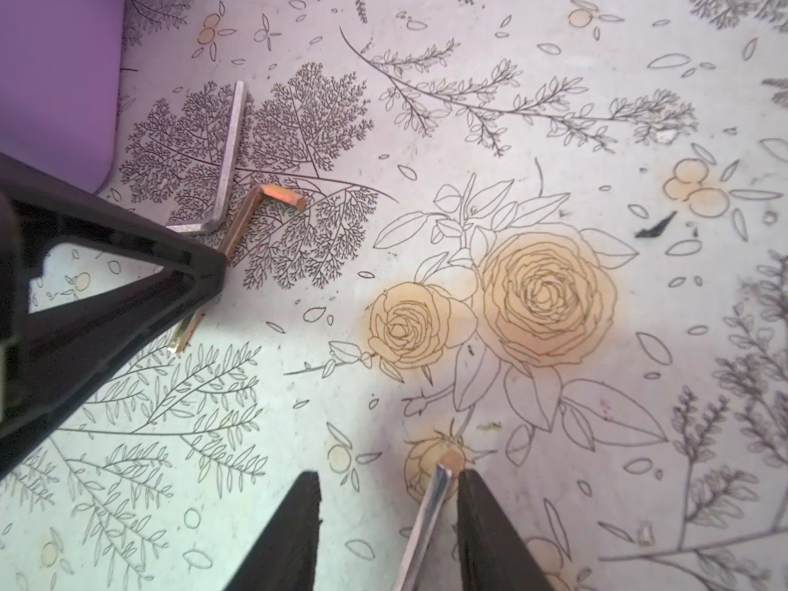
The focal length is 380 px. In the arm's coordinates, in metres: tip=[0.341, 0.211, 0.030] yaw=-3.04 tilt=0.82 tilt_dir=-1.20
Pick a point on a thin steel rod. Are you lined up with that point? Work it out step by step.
Thin steel rod: pixel (423, 527)
Where the gripper would land if lowered straight down: (400, 481)
Offset right in the picture ≈ 0.007 m
Offset up in the picture ≈ -0.011 m
Picture right, in the arm's axes = (cos(yaw), sin(yaw)) = (cos(-3.04), sin(-3.04)) = (-0.995, -0.101)
Picture up, in the arm's axes = (-sin(yaw), cos(yaw)) = (0.101, -0.995)
Move = offset right · picture right + offset up · picture up = 0.007 · (-0.995, -0.101) + (-0.011) · (0.101, -0.995) = (-0.008, 0.010) m
Target = tip + move = (0.341, 0.211) + (-0.008, 0.010) = (0.333, 0.221) m
Distance to move = √((-0.008)² + 0.010²) = 0.013 m
Lined up (within 0.02 m)? 0.013 < 0.02, so yes
